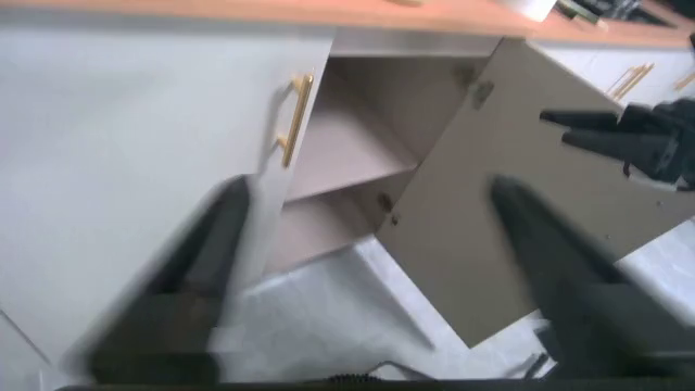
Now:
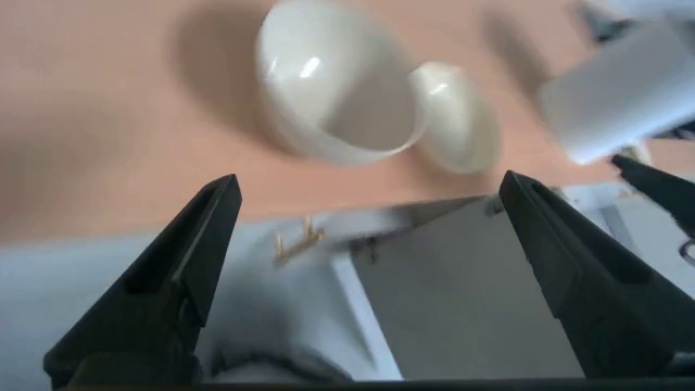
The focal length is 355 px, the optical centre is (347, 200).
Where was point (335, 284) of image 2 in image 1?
[372, 281]
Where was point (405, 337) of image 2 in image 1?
[458, 296]
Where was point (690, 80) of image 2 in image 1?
out of view
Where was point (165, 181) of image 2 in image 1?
out of view
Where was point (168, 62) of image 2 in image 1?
out of view
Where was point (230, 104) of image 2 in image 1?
out of view
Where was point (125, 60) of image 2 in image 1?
out of view
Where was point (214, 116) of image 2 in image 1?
out of view
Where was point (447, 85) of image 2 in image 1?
out of view
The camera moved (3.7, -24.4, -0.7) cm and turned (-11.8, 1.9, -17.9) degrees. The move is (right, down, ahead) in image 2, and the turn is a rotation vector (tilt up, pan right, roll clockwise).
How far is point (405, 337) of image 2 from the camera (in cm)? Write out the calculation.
In image 1: (458, 296)
Lens distortion: small
With the camera's turn undone = (458, 296) rotated by (11.8, -1.9, 17.9) degrees = (419, 247)
Parallax in y = 247 - 337 = -90 px
Pixels from centre = 247 - 200 = 47 px
Depth = (focal length · move down - pixels from centre · move ahead) / parallax = (355 · (-24.4) - 47 · (-0.7)) / (-90) = (-8662 - (-32.9)) / (-90) = -8629.1 / (-90) = 95.9 cm
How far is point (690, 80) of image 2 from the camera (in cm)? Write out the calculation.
In image 1: out of view, so can't triangulate
Estimated depth ≈ 43.5 cm
